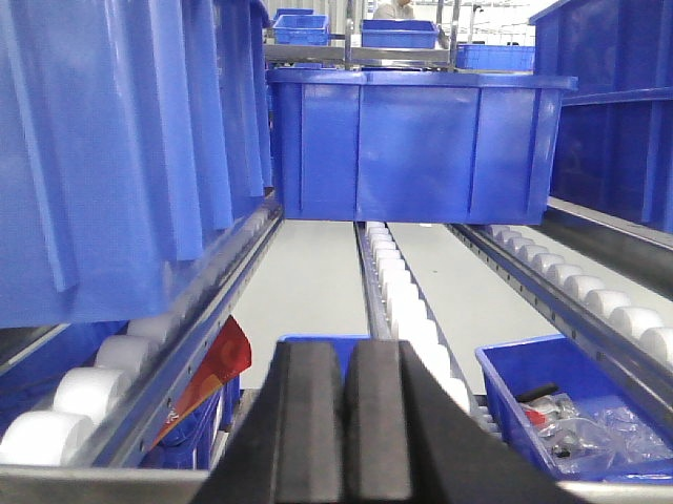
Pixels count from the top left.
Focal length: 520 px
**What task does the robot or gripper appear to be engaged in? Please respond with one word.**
Picking

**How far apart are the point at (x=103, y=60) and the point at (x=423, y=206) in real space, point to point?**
46.0 cm

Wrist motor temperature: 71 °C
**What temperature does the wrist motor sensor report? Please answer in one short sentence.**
The wrist motor temperature is 71 °C.

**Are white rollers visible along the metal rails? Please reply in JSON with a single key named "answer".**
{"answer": "yes"}

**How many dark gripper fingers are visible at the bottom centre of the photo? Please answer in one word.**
Two

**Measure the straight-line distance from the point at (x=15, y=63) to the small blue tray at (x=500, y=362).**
92.9 cm

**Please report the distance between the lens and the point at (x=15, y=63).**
20.1 cm

